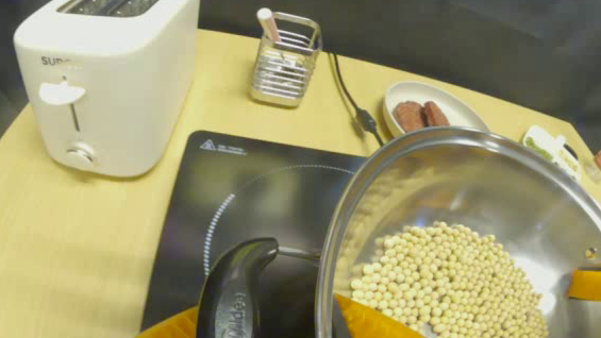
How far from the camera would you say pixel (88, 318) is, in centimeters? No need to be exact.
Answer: 19 cm
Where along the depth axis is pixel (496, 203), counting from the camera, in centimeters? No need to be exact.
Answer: 26 cm
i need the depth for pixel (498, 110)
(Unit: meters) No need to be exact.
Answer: 0.59 m
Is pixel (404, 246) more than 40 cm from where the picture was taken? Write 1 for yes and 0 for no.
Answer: 0
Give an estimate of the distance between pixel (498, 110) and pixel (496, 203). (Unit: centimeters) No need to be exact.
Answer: 43 cm
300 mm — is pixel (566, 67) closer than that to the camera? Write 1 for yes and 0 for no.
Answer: 0
